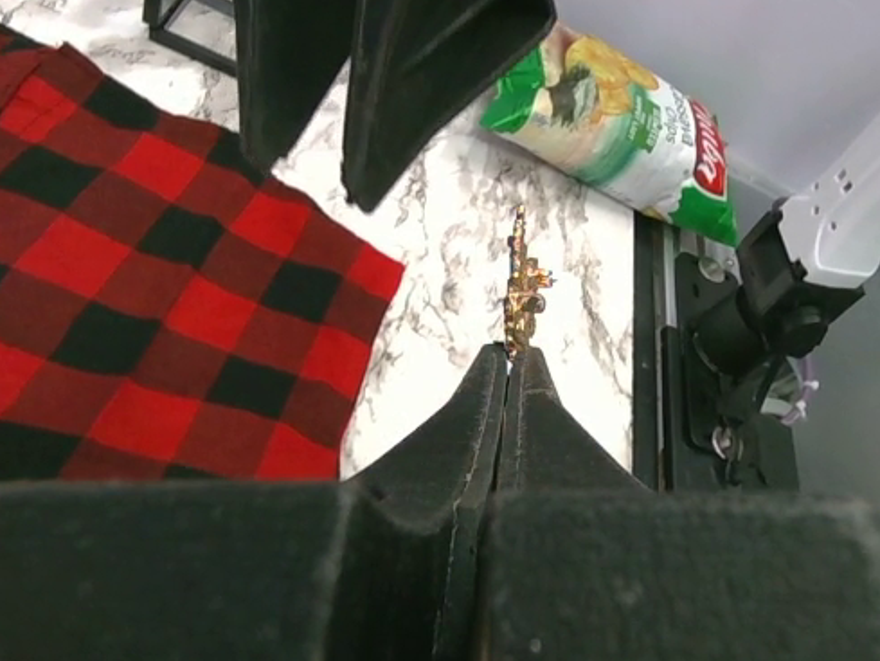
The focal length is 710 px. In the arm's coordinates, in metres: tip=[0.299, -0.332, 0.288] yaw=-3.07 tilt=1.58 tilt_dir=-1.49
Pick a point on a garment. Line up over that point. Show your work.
Garment: pixel (171, 319)
Where the gripper would land: (268, 639)
Offset right in the picture ≈ -0.091 m
Offset up in the picture ≈ 0.148 m
Picture right, in the arm's axes = (cos(yaw), sin(yaw)) = (cos(-3.07), sin(-3.07)) = (-0.997, -0.072)
Picture up, in the arm's axes = (-sin(yaw), cos(yaw)) = (0.072, -0.997)
Move = offset right × picture right + offset up × picture up = -0.091 × (-0.997, -0.072) + 0.148 × (0.072, -0.997) = (0.101, -0.141) m
Goal = tip + move = (0.299, -0.332) + (0.101, -0.141) = (0.400, -0.473) m
Length of the move = √(0.101² + (-0.141)²) = 0.173 m
Lined up before the move (within 0.02 m)? 0.173 ≥ 0.02, so no
